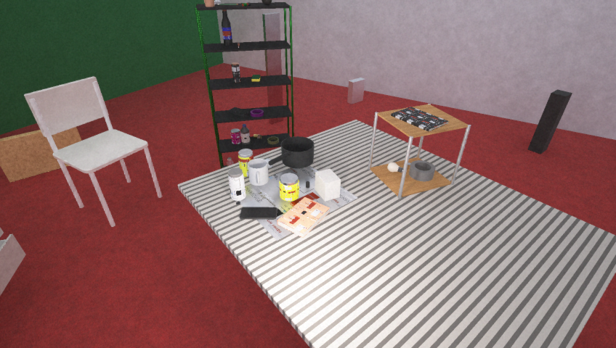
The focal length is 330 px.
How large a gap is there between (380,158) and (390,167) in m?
0.161

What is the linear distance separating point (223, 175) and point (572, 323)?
1416 mm

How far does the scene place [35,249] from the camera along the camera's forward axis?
2.074 metres

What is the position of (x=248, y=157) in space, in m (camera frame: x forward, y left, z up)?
(1.557, 0.276, 0.076)

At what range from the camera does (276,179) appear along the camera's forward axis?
159.6cm

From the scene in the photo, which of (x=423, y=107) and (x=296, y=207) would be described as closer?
(x=296, y=207)

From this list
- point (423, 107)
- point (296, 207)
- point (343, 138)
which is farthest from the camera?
point (343, 138)

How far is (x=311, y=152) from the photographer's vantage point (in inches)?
65.70

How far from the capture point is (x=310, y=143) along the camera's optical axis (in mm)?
1746

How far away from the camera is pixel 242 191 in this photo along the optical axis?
143.6cm

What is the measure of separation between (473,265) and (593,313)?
113.4 cm

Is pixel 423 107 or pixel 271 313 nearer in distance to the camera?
pixel 423 107

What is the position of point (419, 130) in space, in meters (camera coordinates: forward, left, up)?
(1.365, -0.456, 0.180)

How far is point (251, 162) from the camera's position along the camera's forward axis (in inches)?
61.76

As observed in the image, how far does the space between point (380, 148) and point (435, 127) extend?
496mm

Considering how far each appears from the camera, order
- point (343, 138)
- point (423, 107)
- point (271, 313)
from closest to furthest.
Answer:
point (423, 107) < point (271, 313) < point (343, 138)

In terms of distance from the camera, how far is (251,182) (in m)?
1.555

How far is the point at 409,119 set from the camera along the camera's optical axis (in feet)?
4.675

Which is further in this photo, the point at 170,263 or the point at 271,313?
the point at 170,263

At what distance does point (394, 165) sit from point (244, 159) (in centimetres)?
71.8

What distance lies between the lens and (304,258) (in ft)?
3.877

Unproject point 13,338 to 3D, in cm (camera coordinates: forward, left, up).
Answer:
(159.7, 140.9, -78.7)

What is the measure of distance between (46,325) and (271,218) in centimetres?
131.8
